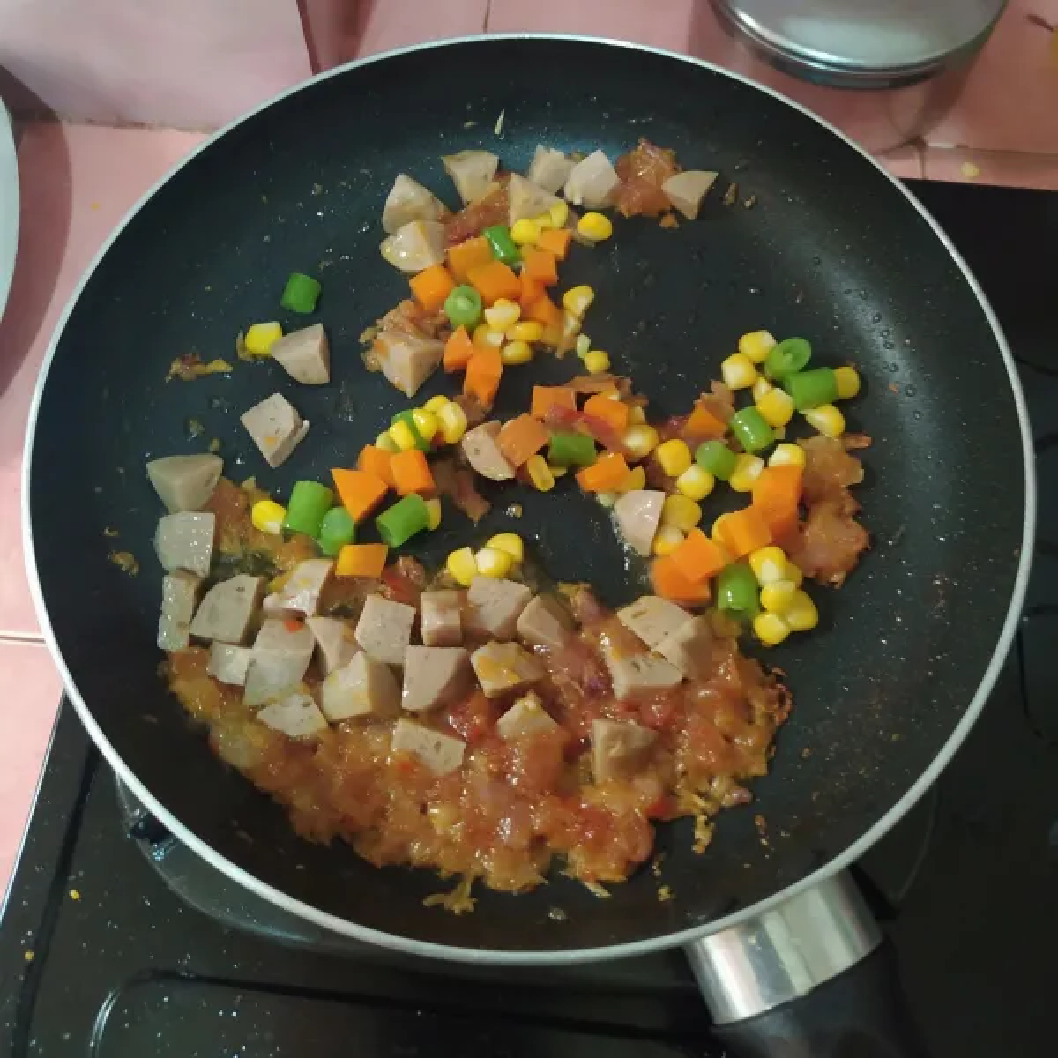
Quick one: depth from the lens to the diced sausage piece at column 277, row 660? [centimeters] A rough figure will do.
42 centimeters
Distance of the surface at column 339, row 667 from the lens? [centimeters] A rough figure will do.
43 centimeters
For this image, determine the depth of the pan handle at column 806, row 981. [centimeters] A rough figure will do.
37 centimeters
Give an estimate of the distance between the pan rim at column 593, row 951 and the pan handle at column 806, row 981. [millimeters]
52 millimeters
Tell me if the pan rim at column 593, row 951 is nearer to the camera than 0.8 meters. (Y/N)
Y
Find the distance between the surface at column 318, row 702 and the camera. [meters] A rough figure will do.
0.43 meters
